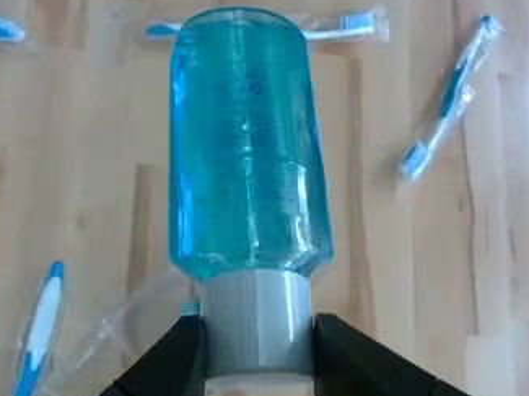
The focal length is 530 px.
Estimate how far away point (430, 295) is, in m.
0.41
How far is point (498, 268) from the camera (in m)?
0.43
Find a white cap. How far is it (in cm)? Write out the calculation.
Position in the image: (254, 299)
Endpoints: (254, 269), (261, 383)
Apparent size = √((261 − 254)² + (383 − 269)²) = 114 px
Actual size ≈ 2.2 cm
Depth = focal length × actual size / apparent size = 530 × 2.2 / 114 = 10.2 cm
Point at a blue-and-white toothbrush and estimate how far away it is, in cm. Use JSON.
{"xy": [51, 292], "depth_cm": 35.1}
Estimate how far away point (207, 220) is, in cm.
10.9
